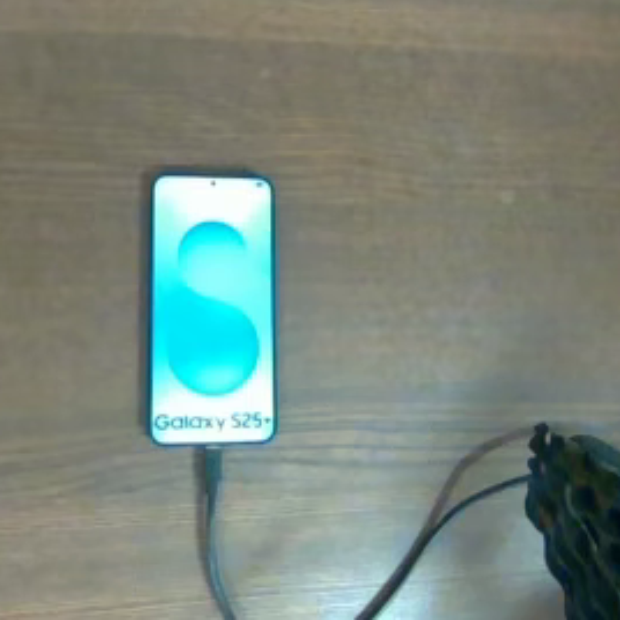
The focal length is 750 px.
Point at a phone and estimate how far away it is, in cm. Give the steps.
Location: (213, 246)
Edges: (212, 174), (212, 443)
Size in pixels = 443 − 174 = 269 px
True size ≈ 15.8 cm
Distance from the camera = focal length × true size / size in pixels = 750 × 15.8 / 269 = 44.1 cm
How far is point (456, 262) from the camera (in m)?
0.491
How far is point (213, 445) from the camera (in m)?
0.436
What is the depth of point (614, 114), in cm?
53.3
